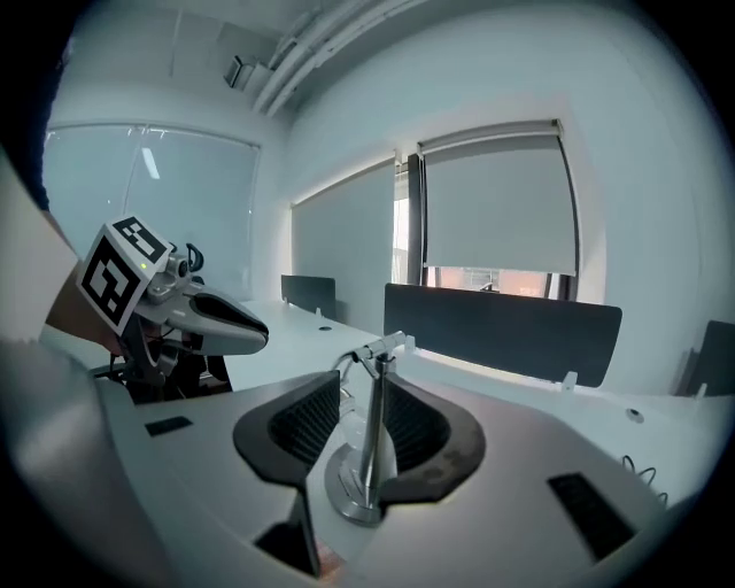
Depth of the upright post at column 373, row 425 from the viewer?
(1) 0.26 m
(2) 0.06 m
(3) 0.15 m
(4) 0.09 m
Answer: (3)
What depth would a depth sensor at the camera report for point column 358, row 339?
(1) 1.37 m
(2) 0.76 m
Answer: (2)
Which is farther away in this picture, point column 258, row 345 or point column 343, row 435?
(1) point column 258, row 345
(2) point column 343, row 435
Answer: (2)
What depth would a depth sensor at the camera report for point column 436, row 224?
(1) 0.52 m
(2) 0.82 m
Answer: (2)
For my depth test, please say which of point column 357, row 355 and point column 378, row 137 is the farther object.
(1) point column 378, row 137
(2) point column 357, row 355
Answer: (1)
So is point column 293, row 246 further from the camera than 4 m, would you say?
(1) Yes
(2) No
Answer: (2)
